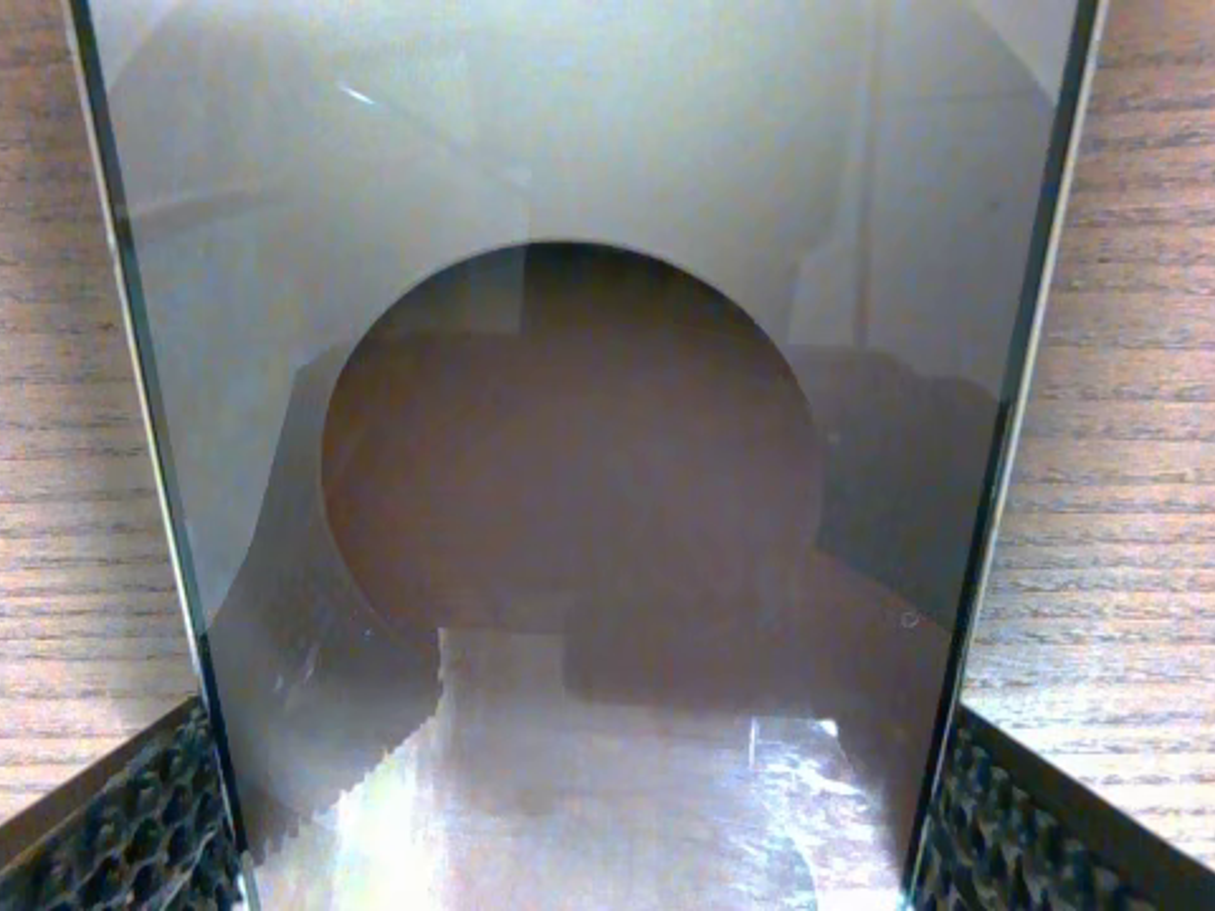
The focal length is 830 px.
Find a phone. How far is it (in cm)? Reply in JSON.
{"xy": [583, 264], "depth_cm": 7.6}
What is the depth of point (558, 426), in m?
0.08
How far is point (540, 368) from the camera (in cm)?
8.0
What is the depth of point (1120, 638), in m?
0.09
